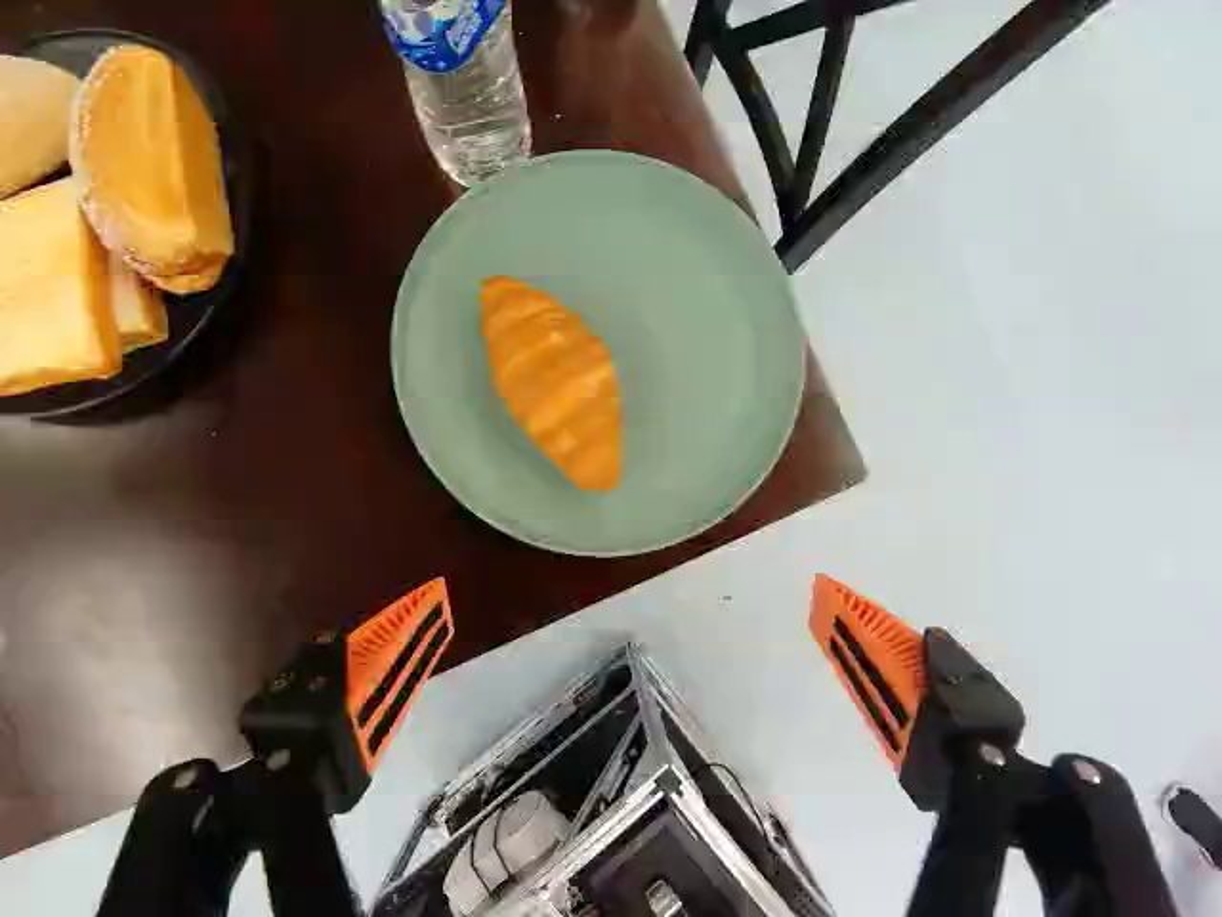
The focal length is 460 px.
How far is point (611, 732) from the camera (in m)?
0.695
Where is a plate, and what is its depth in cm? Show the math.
Position in the image: (716, 428)
Endpoints: (390, 353), (806, 353)
Apparent span = 806 - 390 = 416 px
Real span ≈ 25.7 cm
Distance = focal length · real span / apparent span = 460 · 25.7 / 416 = 28.4 cm
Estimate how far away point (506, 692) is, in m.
1.000
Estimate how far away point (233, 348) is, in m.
0.282
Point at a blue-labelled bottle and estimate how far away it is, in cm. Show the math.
Position in the image: (472, 104)
Endpoints: (412, 96), (519, 78)
Apparent span = √((519 - 412)² + (96 - 78)²) = 109 px
Real span ≈ 5.7 cm
Distance = focal length · real span / apparent span = 460 · 5.7 / 109 = 24.1 cm
